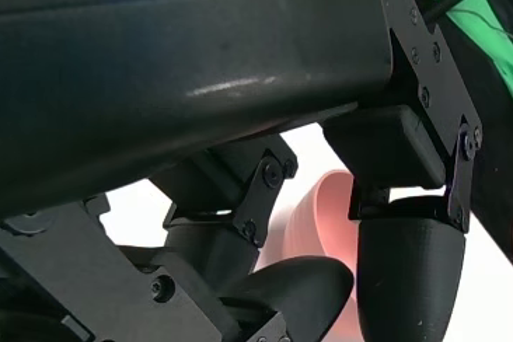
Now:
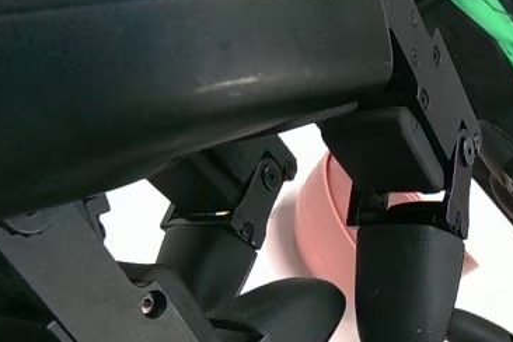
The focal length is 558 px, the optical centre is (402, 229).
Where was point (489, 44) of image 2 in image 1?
[485, 62]
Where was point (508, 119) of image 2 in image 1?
[499, 138]
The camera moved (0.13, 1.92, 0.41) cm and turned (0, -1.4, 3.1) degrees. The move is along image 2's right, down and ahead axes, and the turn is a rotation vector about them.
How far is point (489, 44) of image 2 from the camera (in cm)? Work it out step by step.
In image 1: (485, 62)
Lens distortion: small
Without the rotation = (485, 62) rotated by (0, 1.4, -3.1) degrees = (490, 57)
Shift in y = 57 - 44 = 13 px
Pixels from centre = 57 - 229 = -172 px
Depth = (focal length * move down - pixels from centre * move ahead) / shift = (558 * 1.92 - (-172) * 0.41) / 13 = (1071.36 - (-70.52)) / 13 = 1141.88 / 13 = 87.8 cm
